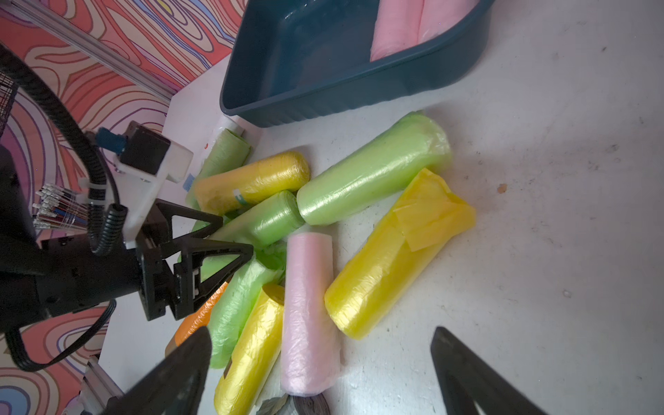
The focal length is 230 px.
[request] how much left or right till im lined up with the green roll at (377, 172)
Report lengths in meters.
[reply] Roughly 0.051 m to the right for the green roll at (377, 172).
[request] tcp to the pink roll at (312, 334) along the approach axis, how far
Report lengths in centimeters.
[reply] About 8.0 cm along the axis.
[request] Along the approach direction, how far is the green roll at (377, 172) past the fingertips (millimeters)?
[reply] Roughly 147 mm ahead of the tips.
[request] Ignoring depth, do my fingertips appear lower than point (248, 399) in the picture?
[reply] No.
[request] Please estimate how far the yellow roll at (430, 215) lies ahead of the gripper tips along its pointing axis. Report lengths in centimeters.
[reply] Approx. 9.6 cm.
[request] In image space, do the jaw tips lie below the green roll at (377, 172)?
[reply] Yes.
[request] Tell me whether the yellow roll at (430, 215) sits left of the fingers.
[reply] No
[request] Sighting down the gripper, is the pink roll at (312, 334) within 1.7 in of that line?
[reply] No
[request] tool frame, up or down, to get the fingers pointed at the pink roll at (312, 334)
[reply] In the gripper frame, pointing straight at the pink roll at (312, 334) requires the gripper to move down.
